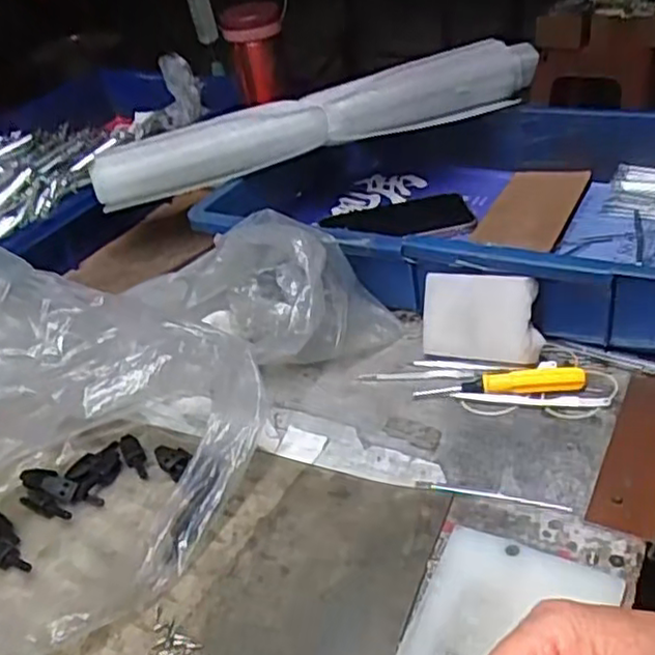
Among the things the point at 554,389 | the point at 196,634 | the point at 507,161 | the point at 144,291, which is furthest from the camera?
the point at 507,161

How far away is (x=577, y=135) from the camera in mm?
666

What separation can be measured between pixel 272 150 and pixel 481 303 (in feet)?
0.830

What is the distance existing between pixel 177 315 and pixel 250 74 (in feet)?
1.036

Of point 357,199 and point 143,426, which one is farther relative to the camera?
point 357,199

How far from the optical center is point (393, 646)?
34.5cm

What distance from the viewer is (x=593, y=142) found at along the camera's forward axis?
2.168 ft

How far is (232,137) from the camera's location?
0.623 meters

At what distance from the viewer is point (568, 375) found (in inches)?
18.49

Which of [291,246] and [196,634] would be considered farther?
[291,246]

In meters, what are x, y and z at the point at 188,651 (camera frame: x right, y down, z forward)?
(-0.072, 0.168, 0.364)

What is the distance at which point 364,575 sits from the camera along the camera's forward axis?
1.261 ft

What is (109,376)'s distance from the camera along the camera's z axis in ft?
1.386

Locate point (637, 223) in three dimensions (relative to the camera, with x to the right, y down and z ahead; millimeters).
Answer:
(278, -93, 620)

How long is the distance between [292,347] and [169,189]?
223 millimetres

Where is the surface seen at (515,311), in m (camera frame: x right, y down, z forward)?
(0.130, -0.011, 0.481)

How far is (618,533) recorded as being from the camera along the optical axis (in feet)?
1.234

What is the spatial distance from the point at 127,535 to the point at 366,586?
155mm

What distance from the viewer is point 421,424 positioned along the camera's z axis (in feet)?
1.557

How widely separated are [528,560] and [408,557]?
0.216 ft

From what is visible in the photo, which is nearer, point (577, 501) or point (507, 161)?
point (577, 501)

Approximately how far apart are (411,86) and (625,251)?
242mm

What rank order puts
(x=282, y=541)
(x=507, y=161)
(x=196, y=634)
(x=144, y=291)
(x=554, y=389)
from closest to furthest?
(x=196, y=634) → (x=282, y=541) → (x=554, y=389) → (x=144, y=291) → (x=507, y=161)
